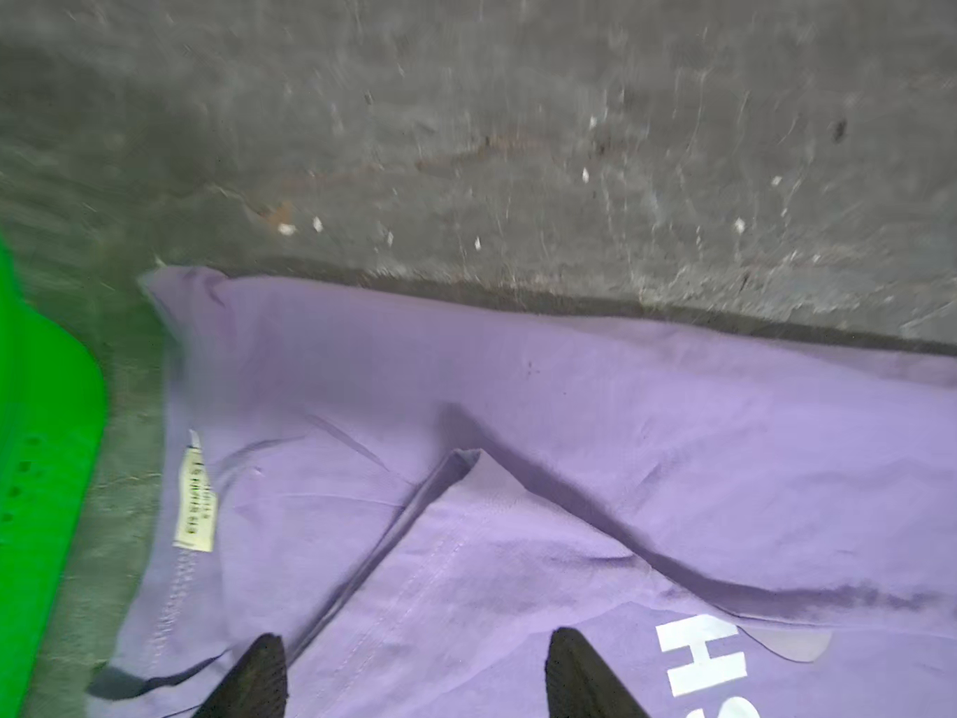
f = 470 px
<question>Find a label and give the pixel. Answer in JSON.</question>
<answer>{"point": [195, 500]}</answer>
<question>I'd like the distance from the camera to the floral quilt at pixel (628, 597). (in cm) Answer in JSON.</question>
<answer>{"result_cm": null}</answer>
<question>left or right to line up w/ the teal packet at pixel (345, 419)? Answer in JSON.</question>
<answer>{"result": null}</answer>
